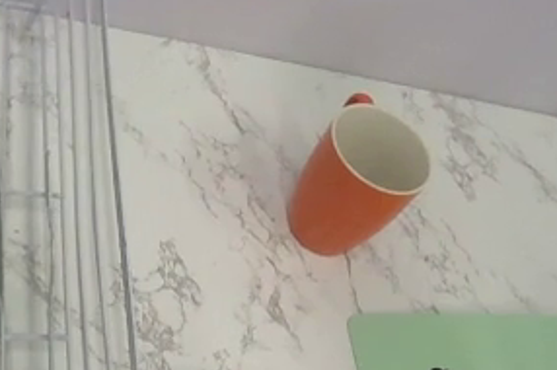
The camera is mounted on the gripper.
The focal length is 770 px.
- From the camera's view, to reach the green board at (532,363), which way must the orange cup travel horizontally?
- Right.
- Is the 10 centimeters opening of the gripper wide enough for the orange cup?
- Yep.
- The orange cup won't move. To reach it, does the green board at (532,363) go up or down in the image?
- Up.
